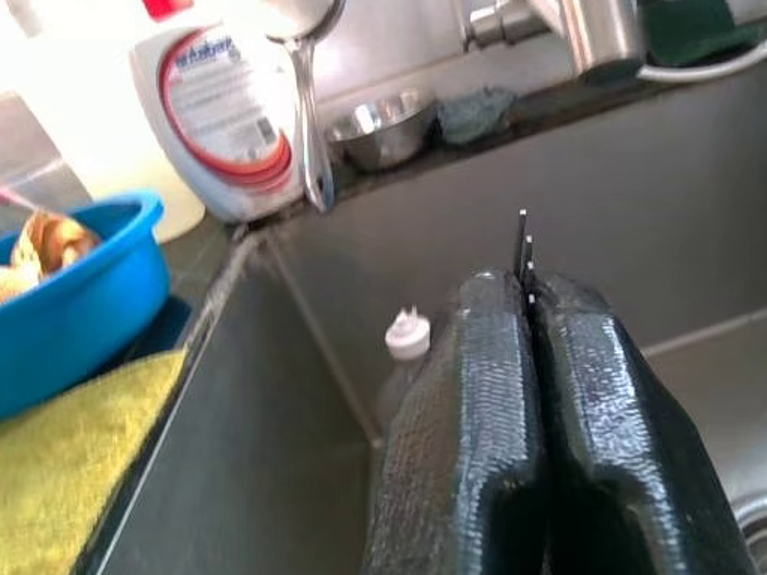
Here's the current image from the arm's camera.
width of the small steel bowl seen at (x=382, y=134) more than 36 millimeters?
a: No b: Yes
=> b
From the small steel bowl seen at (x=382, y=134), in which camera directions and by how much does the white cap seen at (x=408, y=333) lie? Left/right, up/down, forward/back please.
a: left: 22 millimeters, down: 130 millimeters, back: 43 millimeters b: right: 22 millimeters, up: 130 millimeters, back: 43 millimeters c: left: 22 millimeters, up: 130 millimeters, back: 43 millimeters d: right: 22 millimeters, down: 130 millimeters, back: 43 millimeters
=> d
